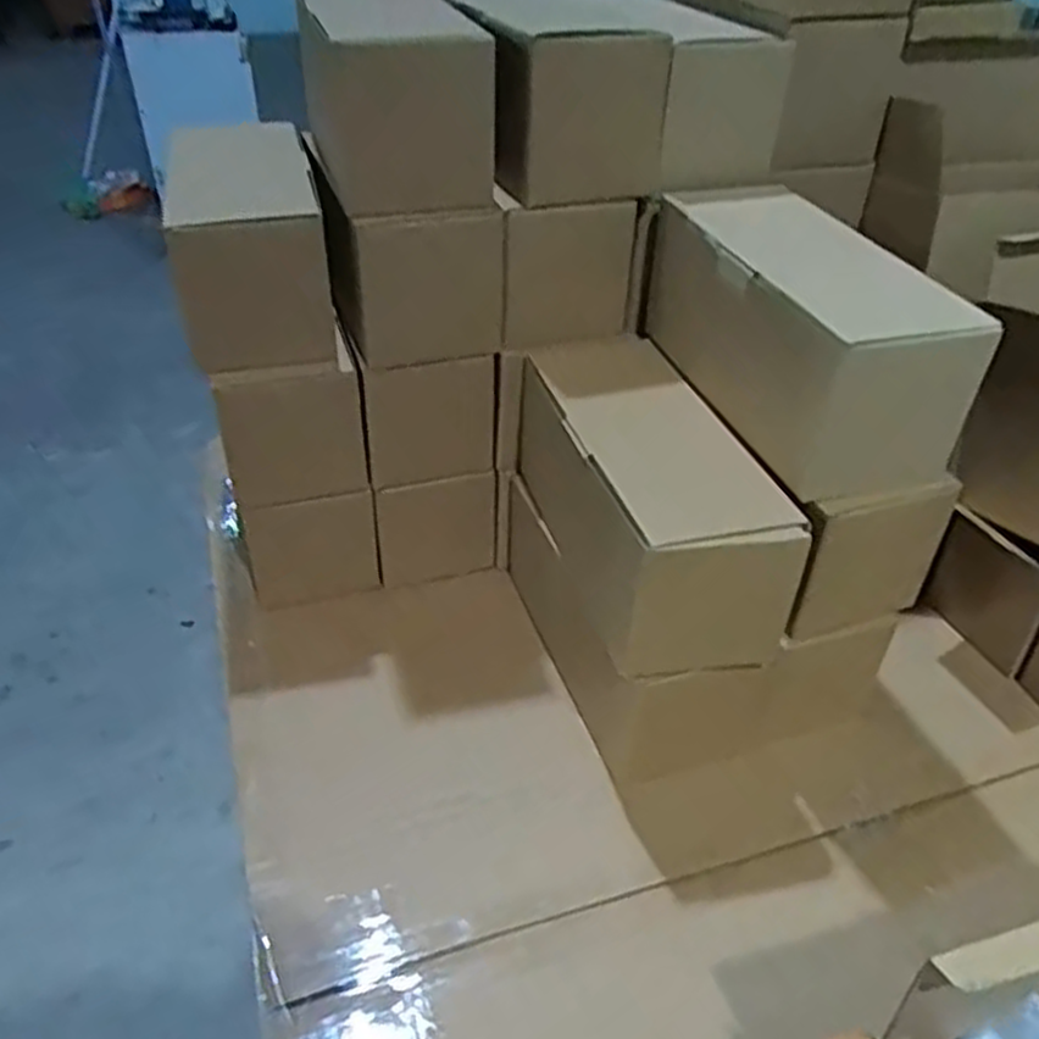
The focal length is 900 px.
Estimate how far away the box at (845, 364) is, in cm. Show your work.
Edge pixels: (652, 255), (956, 446)
Actual size ≈ 21.8 cm
Size in the image = √((956 − 652)² + (446 − 255)²) = 359 px
Distance from the camera = focal length × actual size / size in the image = 900 × 21.8 / 359 = 54.7 cm
